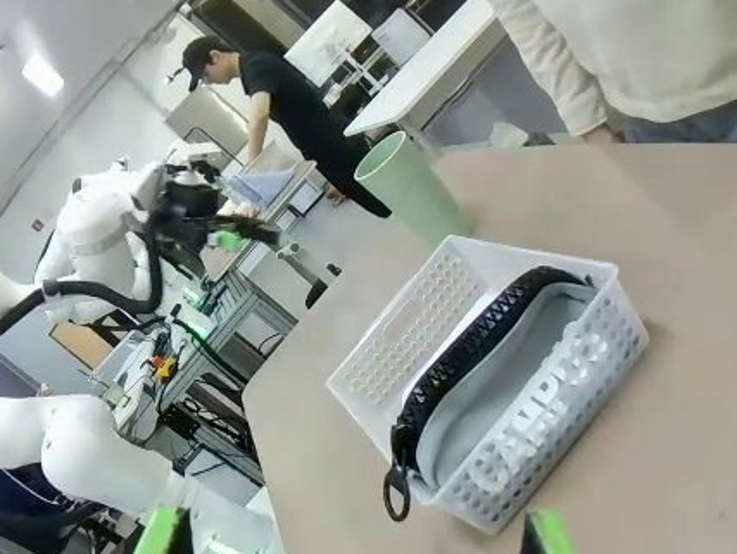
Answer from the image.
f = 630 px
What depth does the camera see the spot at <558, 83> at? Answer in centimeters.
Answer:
Depth: 75.9 centimeters.
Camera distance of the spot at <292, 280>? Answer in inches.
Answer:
Estimated at 129.1 inches.
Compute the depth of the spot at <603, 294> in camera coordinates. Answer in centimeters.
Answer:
Roughly 41.0 centimeters from the viewpoint.
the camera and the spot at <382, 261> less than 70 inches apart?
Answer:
yes
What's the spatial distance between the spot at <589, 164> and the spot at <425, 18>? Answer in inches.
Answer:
I get 194.5 inches.
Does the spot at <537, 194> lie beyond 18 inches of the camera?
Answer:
yes
